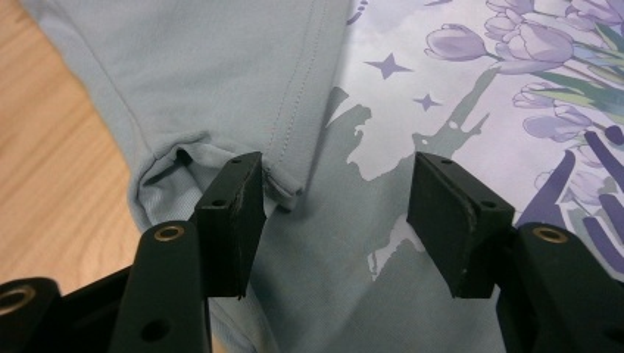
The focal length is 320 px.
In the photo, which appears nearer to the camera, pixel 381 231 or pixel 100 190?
pixel 381 231

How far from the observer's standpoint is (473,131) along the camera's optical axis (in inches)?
4.25

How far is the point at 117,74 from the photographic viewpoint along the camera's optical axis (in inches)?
5.49

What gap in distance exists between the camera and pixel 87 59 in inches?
5.77

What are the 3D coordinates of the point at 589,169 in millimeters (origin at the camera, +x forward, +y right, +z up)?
(98, 86, 2)

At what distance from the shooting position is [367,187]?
10.4 cm

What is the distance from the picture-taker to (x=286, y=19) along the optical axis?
5.53 inches

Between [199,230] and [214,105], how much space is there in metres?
0.07

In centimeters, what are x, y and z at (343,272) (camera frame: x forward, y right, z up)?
(9.5, 0.9, -2.9)

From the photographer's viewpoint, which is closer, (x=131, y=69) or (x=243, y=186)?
(x=243, y=186)

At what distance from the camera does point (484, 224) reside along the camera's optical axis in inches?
2.65

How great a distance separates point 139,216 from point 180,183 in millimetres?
17

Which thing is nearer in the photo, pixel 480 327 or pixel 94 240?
pixel 480 327

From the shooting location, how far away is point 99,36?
0.490 feet

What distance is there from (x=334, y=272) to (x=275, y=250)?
0.02 meters

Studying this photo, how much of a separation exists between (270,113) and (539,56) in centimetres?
10.2

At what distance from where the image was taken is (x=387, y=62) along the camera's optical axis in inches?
4.97

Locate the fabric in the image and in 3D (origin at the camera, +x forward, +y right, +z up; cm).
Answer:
[222, 75], at (13.0, -3.6, 4.1)
